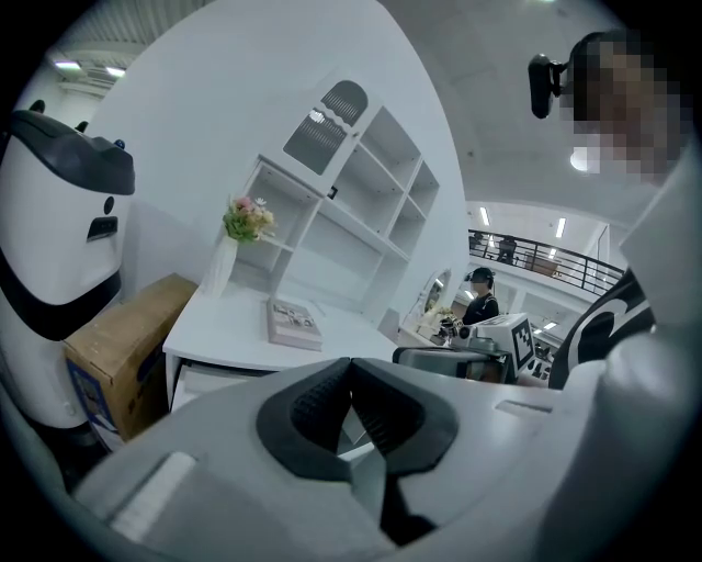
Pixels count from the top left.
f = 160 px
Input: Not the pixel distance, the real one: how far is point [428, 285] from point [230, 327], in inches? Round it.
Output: ~75 in
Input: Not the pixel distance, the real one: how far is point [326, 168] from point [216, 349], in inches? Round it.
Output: ~29 in
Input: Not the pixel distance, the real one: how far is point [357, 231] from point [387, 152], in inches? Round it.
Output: ~26 in
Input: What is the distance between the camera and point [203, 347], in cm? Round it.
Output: Looks like 27 cm.
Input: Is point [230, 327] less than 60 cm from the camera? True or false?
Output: true
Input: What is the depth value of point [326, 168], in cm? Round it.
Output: Point [326, 168] sits about 62 cm away.
